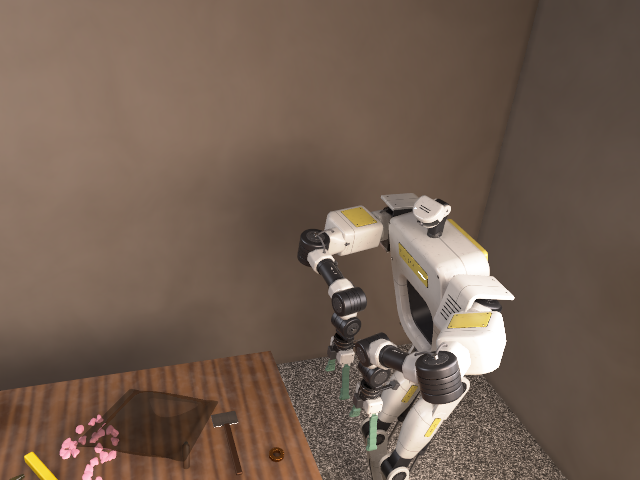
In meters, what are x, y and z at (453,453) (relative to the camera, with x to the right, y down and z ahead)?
(0.700, 1.120, 3.098)

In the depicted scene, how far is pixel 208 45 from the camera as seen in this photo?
252.0 cm

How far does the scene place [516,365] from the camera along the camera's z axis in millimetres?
3338

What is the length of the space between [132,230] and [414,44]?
1618 mm

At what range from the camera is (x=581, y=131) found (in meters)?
2.74

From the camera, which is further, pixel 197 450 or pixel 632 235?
pixel 632 235

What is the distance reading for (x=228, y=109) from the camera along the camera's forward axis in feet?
8.82

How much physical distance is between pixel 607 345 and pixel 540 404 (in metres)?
0.63

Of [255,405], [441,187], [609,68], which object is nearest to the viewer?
[255,405]

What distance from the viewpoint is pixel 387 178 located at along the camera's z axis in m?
3.16

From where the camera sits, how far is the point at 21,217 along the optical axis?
2.62m

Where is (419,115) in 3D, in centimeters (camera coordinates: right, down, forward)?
(51.1, -63.9, 303.3)

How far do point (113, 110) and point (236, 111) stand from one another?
533 millimetres

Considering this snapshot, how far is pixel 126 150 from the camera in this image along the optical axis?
2628 mm

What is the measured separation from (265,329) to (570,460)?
1.74m

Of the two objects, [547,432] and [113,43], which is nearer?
[113,43]

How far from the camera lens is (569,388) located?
9.691 ft

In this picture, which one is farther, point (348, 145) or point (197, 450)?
point (348, 145)

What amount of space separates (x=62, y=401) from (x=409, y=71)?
2.10 m

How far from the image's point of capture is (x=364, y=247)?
211.2 centimetres

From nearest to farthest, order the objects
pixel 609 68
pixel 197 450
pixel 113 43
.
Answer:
pixel 197 450 → pixel 113 43 → pixel 609 68

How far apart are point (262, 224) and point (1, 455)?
156.0cm

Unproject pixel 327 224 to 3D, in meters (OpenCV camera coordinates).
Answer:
(0.027, -0.055, 2.100)
